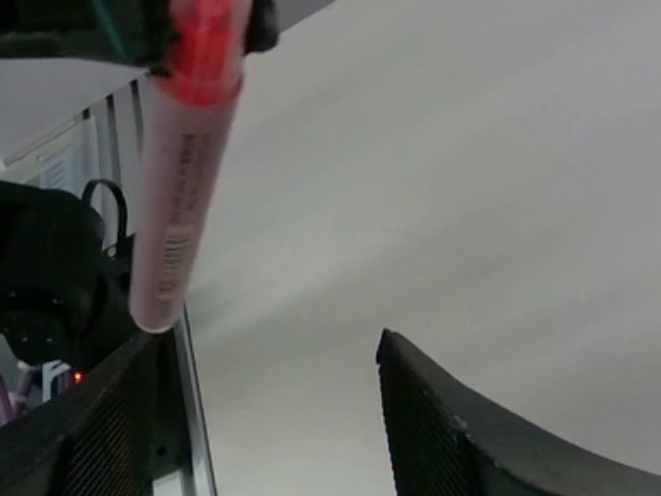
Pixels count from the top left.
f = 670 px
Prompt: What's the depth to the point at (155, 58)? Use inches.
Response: 2.8 in.

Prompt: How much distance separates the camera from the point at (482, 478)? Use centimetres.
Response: 8.0 cm.

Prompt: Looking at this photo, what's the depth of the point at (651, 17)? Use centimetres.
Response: 44.5 cm.

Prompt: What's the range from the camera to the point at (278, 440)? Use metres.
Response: 0.387 m.

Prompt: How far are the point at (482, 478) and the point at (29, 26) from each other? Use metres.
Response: 0.094 m.

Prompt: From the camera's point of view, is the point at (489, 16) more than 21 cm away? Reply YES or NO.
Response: YES.

